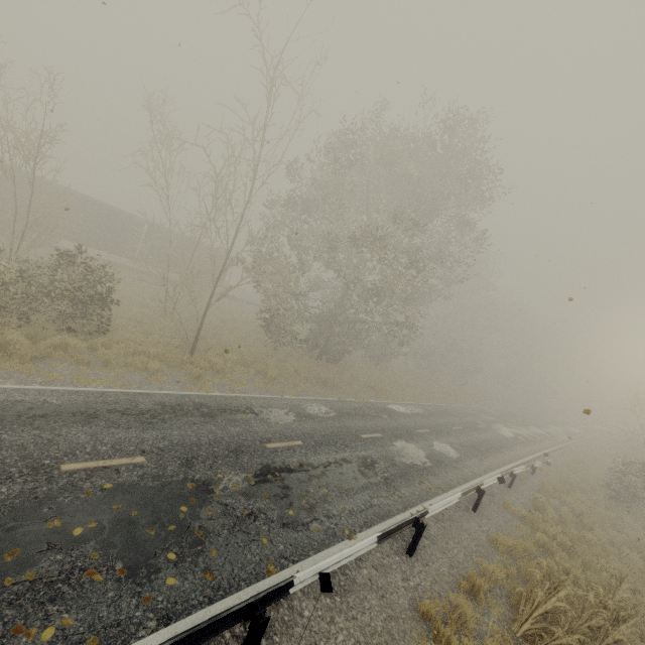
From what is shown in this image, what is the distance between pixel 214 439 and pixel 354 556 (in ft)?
15.8

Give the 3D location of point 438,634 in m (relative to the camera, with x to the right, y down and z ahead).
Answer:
(2.19, 5.87, 6.07)

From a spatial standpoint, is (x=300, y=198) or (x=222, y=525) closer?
(x=222, y=525)

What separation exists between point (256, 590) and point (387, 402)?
54.6 ft

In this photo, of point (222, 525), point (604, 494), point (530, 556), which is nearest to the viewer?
point (222, 525)

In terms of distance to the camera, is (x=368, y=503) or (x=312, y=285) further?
(x=312, y=285)

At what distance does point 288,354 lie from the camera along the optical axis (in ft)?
75.4

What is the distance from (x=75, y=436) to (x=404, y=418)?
1580 cm

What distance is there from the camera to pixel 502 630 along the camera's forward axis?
275 inches

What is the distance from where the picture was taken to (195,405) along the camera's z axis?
10.8 metres

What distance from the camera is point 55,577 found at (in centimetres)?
452

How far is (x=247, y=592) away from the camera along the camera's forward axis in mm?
5453

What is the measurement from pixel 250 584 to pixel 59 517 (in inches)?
133

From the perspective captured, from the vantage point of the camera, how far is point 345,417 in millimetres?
15133

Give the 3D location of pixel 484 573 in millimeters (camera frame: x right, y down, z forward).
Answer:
(4287, 6664, 8547)

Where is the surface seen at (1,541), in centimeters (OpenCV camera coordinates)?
(-464, 317, 466)

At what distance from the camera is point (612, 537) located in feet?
45.4

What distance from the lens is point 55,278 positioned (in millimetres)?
12438

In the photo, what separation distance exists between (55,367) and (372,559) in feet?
35.4

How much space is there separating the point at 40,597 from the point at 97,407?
16.9 ft

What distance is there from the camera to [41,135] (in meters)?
12.2

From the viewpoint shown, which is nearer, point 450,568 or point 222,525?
point 222,525

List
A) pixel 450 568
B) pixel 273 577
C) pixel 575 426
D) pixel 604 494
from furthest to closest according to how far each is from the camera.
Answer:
pixel 575 426
pixel 604 494
pixel 450 568
pixel 273 577
